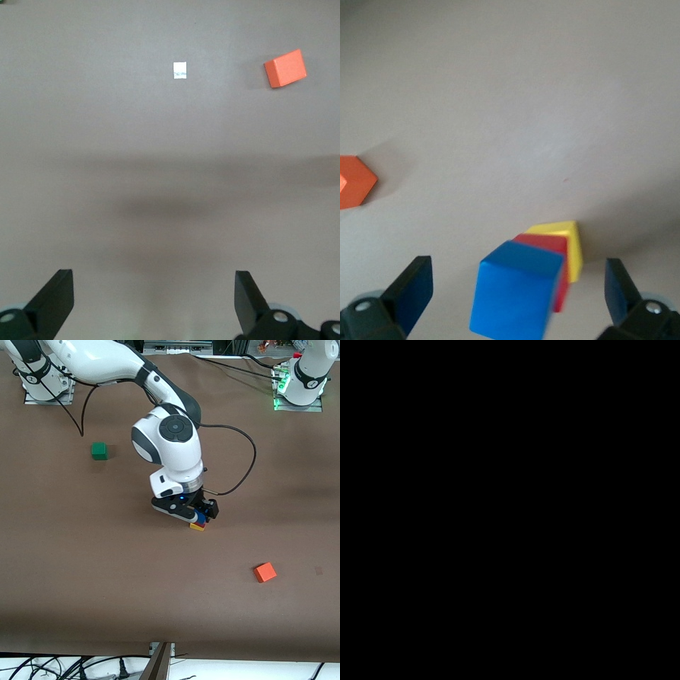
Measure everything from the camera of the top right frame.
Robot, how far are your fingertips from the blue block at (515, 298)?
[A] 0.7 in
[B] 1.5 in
A

